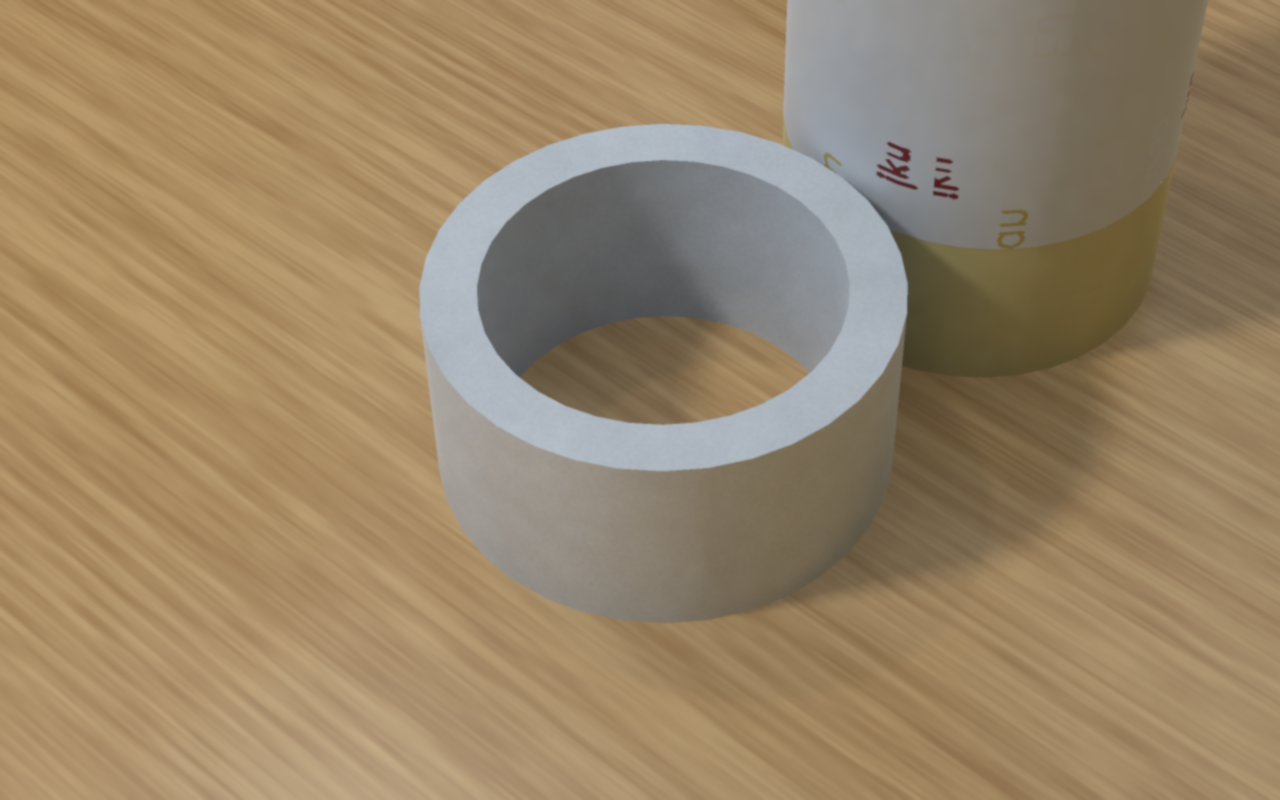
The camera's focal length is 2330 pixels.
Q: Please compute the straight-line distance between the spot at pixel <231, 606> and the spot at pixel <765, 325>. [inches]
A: 5.3
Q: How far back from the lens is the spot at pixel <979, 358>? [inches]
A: 20.4
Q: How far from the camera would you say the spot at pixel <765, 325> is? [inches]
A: 20.8
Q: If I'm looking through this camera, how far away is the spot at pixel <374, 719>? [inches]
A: 18.2
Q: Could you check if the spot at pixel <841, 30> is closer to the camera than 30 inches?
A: yes
